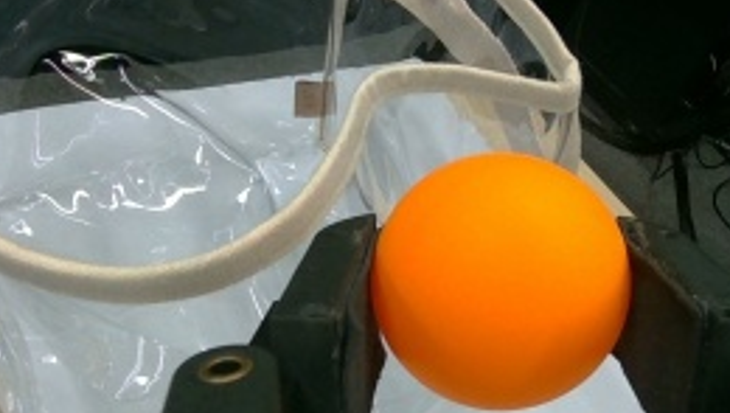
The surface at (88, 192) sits 0.38 m from the camera.
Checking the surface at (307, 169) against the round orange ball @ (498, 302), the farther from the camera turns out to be the surface at (307, 169).
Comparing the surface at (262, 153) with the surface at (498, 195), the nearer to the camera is the surface at (498, 195).
